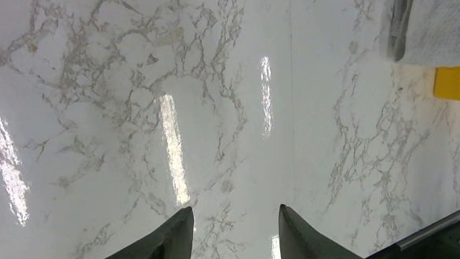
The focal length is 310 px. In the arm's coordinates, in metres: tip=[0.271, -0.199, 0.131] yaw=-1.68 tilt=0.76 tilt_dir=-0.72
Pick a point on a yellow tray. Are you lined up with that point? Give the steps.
Yellow tray: at (457, 83)
Spot straight below the gripper: (164, 162)
Gap right in the image ≈ 0.353 m
Gap up in the image ≈ 0.065 m
Image right, in the arm's axes = (cos(yaw), sin(yaw)) = (cos(-1.68), sin(-1.68)) = (-0.109, -0.994)
Image up, in the arm's axes = (-sin(yaw), cos(yaw)) = (0.994, -0.109)
Move = gap right × image right + gap up × image up = 0.353 × (-0.109, -0.994) + 0.065 × (0.994, -0.109) = (0.026, -0.358) m
New position = tip + move = (0.271, -0.199) + (0.026, -0.358) = (0.297, -0.557) m
Length of the move = √(0.026² + (-0.358)²) = 0.359 m
Lined up (within 0.02 m)? 0.359 ≥ 0.02, so no
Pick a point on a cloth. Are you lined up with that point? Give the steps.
Cloth: at (438, 21)
Spot straight below the gripper: (164, 162)
Gap right in the image ≈ 0.281 m
Gap up in the image ≈ 0.125 m
Image right, in the arm's axes = (cos(yaw), sin(yaw)) = (cos(-1.68), sin(-1.68)) = (-0.109, -0.994)
Image up, in the arm's axes = (-sin(yaw), cos(yaw)) = (0.994, -0.109)
Move = gap right × image right + gap up × image up = 0.281 × (-0.109, -0.994) + 0.125 × (0.994, -0.109) = (0.094, -0.293) m
New position = tip + move = (0.271, -0.199) + (0.094, -0.293) = (0.365, -0.492) m
Length of the move = √(0.094² + (-0.293)²) = 0.308 m
Lined up (within 0.02 m)? 0.308 ≥ 0.02, so no
